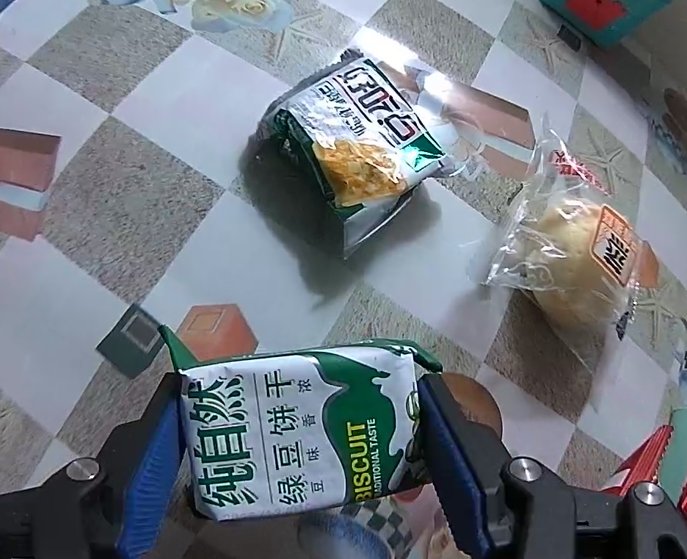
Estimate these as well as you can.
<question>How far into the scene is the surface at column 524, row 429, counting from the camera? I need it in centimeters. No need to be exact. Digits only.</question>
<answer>19</answer>
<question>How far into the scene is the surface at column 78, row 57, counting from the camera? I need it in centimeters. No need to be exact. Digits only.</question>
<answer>18</answer>
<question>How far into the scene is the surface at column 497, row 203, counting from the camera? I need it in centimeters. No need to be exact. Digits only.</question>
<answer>21</answer>
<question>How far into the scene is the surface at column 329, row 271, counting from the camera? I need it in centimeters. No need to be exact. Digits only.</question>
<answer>19</answer>
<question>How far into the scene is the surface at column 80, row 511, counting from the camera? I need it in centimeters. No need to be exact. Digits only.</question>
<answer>6</answer>
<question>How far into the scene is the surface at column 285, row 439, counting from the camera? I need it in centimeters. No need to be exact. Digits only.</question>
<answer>10</answer>
